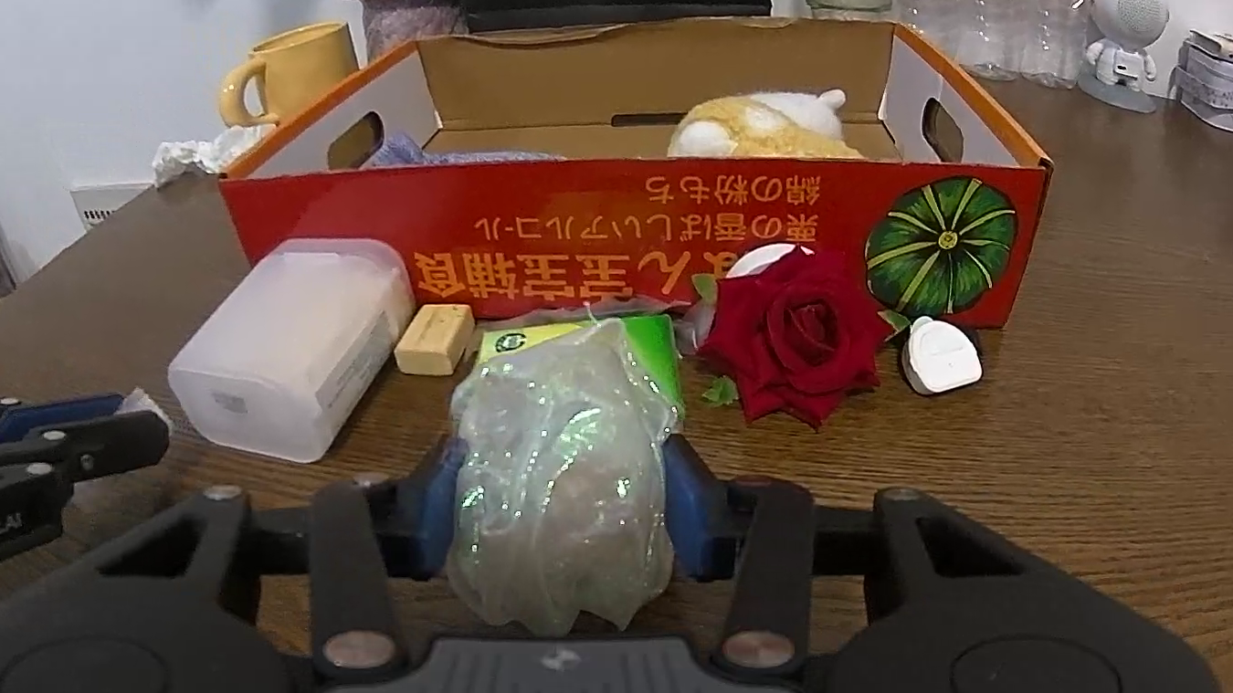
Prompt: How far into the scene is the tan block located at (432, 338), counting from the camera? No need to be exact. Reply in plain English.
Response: The tan block located at (432, 338) appears at a camera distance of 251 mm.

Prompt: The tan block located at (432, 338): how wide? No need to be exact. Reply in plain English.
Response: The tan block located at (432, 338) is approximately 24 mm in width.

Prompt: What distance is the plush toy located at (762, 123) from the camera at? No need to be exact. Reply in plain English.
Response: In this image, the depth of the plush toy located at (762, 123) is roughly 274 mm.

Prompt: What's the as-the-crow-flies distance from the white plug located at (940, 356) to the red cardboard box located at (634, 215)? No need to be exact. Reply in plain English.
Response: A string stretched from the white plug located at (940, 356) to the red cardboard box located at (634, 215) would measure 118 mm.

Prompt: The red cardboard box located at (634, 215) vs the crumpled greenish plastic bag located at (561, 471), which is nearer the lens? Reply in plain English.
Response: Of the red cardboard box located at (634, 215) and the crumpled greenish plastic bag located at (561, 471), nearest the camera position is the crumpled greenish plastic bag.

